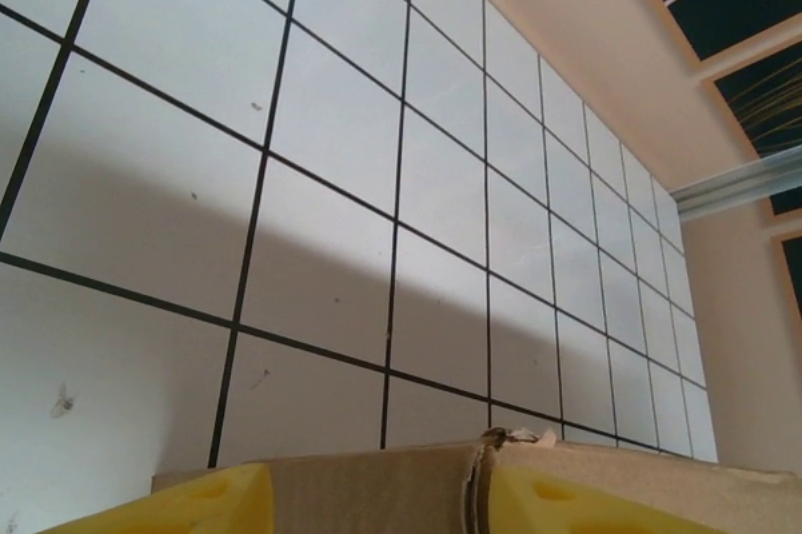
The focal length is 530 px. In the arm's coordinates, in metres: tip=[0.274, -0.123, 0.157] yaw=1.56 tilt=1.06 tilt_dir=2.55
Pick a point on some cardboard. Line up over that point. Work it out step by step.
Cardboard: pixel (382, 529)
Where the gripper would land: (101, 490)
Offset right in the picture ≈ 0.015 m
Offset up in the picture ≈ -0.008 m
Picture right, in the arm's axes = (cos(yaw), sin(yaw)) = (cos(1.56), sin(1.56)) = (0.011, 1.000)
Picture up, in the arm's axes = (-sin(yaw), cos(yaw)) = (-1.000, 0.011)
Move = offset right × picture right + offset up × picture up = 0.015 × (0.011, 1.000) + (-0.008) × (-1.000, 0.011) = (0.008, 0.015) m
Target = tip + move = (0.274, -0.123) + (0.008, 0.015) = (0.282, -0.108) m
Distance to move = √(0.008² + 0.015²) = 0.017 m
Lined up to begin with (within 0.02 m)? 0.017 < 0.02, so yes
